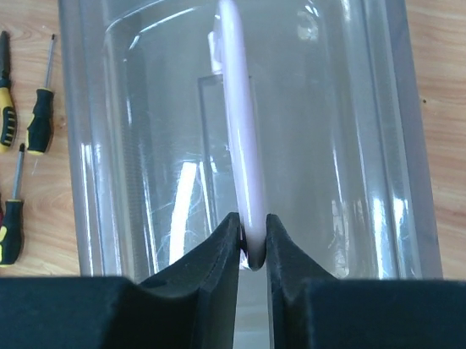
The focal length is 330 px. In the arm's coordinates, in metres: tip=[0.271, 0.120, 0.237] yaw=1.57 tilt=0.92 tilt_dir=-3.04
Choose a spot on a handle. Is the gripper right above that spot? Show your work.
Handle: at (12, 226)
Spot straight below the gripper: (253, 223)
Error right in the picture ~ -0.352 m
Error up in the picture ~ -0.027 m
Picture right, in the arm's axes = (cos(yaw), sin(yaw)) = (cos(1.57), sin(1.57)) = (0.001, 1.000)
Picture up, in the arm's axes = (-sin(yaw), cos(yaw)) = (-1.000, 0.001)
Move = error right * picture right + error up * picture up = -0.352 * (0.001, 1.000) + (-0.027) * (-1.000, 0.001) = (0.027, -0.352) m
Target = tip + move = (0.271, 0.120) + (0.027, -0.352) = (0.298, -0.232) m
Distance to move = sqrt(0.027**2 + (-0.352)**2) = 0.353 m
Lined up (within 0.02 m)? 0.353 >= 0.02, so no
